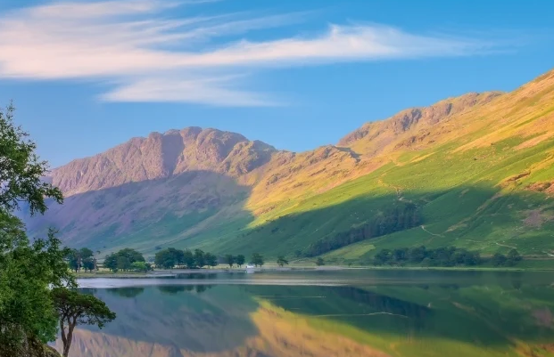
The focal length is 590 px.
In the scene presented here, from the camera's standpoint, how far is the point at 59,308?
198ft

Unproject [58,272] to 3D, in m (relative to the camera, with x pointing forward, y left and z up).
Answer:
(33.81, 12.83, -5.55)

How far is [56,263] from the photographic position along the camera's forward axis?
3379cm

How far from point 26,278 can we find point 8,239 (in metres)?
2.43

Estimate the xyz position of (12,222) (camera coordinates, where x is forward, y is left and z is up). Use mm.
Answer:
(32370, 14901, -2463)

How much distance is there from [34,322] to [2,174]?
373 inches

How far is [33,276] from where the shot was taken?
30.8 metres

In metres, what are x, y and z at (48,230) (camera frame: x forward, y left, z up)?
(37.71, 14.94, -3.38)

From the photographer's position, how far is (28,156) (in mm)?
34272

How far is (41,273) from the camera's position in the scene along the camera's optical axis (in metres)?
31.9

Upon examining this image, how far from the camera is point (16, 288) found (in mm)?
27643

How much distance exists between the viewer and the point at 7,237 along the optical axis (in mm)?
30877

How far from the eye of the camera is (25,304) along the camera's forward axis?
88.6 feet

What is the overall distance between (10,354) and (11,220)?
328 inches

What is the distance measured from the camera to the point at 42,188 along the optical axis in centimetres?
3471
